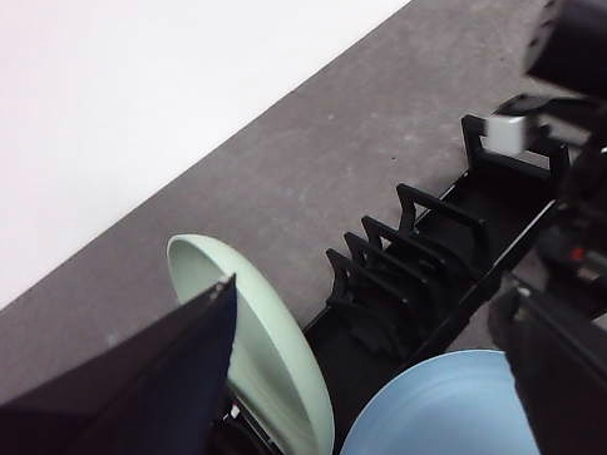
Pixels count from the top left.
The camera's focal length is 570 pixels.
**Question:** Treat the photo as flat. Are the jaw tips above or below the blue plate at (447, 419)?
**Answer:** Above.

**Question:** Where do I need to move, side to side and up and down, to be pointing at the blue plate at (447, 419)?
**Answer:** 6.1 cm to the right, 25.6 cm down.

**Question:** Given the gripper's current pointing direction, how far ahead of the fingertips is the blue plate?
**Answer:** Around 23.2 cm.

